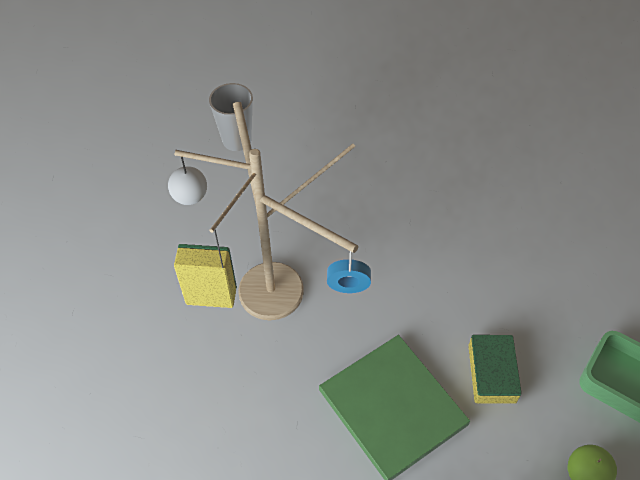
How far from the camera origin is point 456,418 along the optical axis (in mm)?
1204

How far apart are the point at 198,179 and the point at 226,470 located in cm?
45.5

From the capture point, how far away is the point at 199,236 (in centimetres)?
143.0

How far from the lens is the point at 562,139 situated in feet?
5.116

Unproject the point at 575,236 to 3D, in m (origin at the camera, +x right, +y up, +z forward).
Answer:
(0.479, 0.007, 1.424)

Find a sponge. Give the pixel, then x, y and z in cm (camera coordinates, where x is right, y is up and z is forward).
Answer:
(494, 369), at (28.3, -21.0, 123.2)

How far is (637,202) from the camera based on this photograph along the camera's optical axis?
146.7cm

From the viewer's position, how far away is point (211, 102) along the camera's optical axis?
1215 millimetres

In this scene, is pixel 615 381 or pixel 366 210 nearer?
pixel 615 381

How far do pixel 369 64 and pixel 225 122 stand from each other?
0.577 meters

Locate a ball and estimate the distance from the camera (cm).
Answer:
(187, 185), 108.7 cm

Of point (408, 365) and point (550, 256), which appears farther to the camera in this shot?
point (550, 256)

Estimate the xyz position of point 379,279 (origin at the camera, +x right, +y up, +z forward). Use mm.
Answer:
(108, -71, 1374)

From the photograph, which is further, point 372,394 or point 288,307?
point 288,307

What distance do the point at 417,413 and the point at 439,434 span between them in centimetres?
4.7

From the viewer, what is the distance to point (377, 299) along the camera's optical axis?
4.431ft

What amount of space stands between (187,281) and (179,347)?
0.778 ft

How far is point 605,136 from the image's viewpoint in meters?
1.563

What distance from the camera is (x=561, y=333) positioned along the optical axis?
131.0 cm
